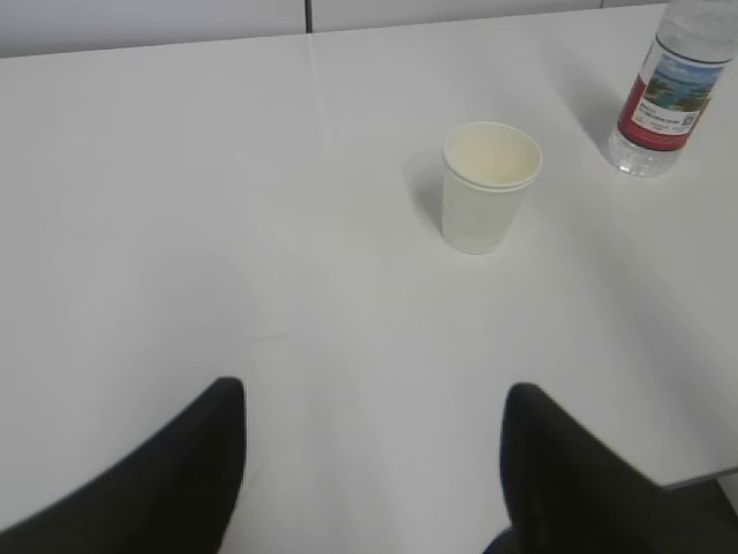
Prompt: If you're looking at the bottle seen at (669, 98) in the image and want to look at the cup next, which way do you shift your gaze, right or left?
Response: Left

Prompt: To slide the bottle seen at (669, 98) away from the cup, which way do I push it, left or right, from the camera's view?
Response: Right

